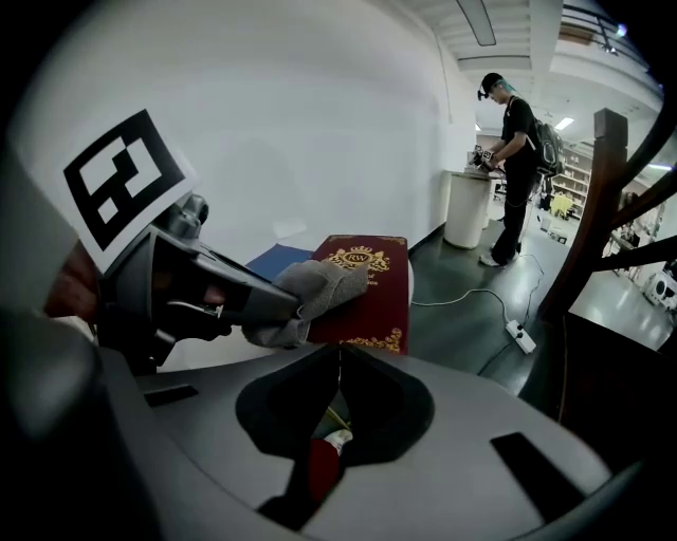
**cloth visible? True or false?**
True

**please estimate depth for the spot at pixel column 212, row 244
Round it.**
Around 47cm

